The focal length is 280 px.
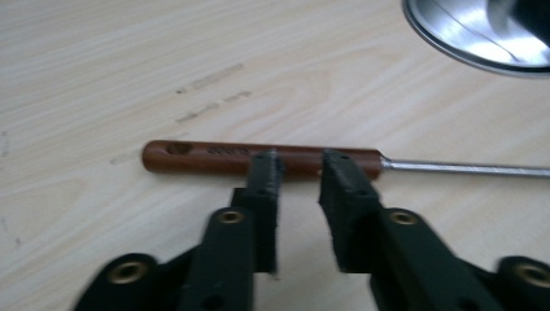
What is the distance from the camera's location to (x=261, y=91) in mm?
195

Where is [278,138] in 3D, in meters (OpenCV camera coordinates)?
(0.002, -0.011, 0.176)

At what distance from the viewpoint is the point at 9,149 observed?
0.177 metres

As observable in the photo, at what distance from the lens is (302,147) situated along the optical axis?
0.152 meters

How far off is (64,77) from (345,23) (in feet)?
0.725

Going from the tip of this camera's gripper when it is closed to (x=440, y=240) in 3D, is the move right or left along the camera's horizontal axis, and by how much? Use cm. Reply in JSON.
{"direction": "right", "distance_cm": 2.8}

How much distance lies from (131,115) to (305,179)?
124 mm

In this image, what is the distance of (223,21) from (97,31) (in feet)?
0.343

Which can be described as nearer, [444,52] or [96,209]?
[96,209]

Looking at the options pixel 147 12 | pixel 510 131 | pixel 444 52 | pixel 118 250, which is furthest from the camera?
pixel 147 12

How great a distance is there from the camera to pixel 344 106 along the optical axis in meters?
0.187

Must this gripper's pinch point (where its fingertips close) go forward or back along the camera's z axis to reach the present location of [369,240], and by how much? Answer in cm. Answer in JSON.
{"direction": "back", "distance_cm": 3.5}

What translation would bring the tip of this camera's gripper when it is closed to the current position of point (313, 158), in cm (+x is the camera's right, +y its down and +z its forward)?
(1.0, -0.6, 3.5)

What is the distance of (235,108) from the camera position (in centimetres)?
18.8

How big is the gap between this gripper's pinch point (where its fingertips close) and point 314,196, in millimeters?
47

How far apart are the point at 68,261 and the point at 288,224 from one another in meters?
0.115

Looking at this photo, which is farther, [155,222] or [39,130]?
[39,130]

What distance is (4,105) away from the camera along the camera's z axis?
195 mm

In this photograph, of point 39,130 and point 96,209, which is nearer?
point 96,209

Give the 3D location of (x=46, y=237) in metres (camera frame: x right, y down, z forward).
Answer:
(-0.123, 0.044, 0.149)

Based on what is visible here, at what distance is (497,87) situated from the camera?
0.193 m

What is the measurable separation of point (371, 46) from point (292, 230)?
15.5 centimetres

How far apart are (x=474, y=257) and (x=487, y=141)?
0.074 m

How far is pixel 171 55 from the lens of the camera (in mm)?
216

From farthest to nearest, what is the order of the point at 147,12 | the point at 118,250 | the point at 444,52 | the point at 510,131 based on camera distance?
the point at 147,12, the point at 444,52, the point at 510,131, the point at 118,250

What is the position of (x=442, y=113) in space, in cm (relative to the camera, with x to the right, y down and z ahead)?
(11.0, -2.8, 18.3)

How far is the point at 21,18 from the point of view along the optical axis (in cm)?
24.2
